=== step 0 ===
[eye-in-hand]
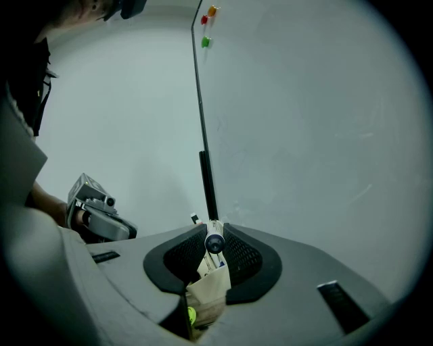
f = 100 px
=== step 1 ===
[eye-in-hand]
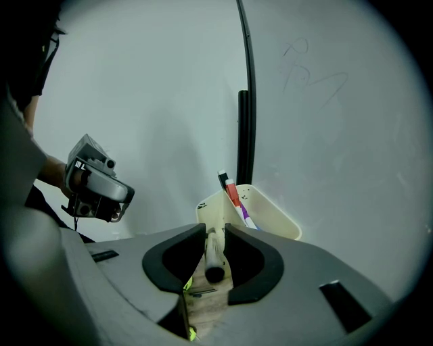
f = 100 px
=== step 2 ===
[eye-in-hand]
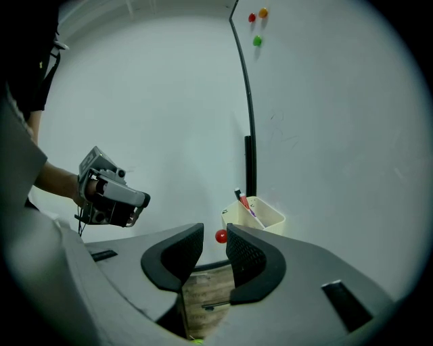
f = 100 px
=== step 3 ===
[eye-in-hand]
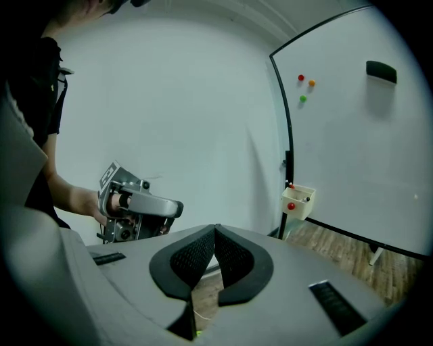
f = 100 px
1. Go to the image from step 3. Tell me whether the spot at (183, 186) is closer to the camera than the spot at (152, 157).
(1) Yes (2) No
2
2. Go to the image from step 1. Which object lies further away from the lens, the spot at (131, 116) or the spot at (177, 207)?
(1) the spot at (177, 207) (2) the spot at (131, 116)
1
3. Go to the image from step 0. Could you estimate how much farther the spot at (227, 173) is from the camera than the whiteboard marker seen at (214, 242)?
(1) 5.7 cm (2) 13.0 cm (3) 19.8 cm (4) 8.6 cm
1
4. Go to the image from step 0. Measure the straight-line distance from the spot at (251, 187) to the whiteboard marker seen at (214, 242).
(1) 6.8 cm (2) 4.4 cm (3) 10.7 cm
1
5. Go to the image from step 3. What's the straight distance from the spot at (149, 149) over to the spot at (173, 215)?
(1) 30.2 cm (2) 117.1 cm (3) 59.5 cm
3
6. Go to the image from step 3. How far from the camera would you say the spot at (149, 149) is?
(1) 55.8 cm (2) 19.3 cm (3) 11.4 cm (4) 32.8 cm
1
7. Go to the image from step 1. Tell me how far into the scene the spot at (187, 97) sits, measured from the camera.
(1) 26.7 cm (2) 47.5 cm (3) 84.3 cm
2
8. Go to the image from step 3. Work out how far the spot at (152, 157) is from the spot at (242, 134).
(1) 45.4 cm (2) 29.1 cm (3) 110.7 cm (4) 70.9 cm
4
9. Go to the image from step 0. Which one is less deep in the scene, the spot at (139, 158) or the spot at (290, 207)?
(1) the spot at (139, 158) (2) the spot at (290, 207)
2
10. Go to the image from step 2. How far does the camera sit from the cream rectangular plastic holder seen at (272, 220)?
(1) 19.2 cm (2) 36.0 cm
1
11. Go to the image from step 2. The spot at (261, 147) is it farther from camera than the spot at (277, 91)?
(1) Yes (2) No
1
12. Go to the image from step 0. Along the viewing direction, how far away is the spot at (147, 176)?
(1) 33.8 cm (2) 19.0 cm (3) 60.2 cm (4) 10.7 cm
1
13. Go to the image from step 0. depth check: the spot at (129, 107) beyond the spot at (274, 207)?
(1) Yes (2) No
1
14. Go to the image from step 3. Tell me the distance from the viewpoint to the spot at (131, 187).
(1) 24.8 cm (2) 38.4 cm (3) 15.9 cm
3
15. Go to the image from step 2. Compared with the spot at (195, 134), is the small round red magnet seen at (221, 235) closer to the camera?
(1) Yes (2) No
1
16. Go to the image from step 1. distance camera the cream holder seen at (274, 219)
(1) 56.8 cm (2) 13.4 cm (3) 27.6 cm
2
